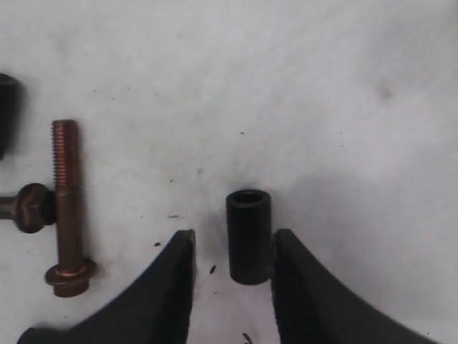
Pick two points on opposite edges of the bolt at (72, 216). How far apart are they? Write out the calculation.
True size ≈ 7.7 cm
Endpoints: (69, 296), (77, 126)
Size in the image = √((77 - 69)² + (296 - 126)²) = 170 px
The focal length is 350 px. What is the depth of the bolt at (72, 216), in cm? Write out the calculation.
Distance = focal length × true size / size in the image = 350 × 7.7 / 170 = 15.9 cm
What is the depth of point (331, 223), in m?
0.16
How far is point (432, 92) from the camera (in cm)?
13.8
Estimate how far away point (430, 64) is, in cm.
13.6
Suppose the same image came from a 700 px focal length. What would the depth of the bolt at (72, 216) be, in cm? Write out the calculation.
Distance = focal length × true size / size in the image = 700 × 7.7 / 170 = 31.7 cm
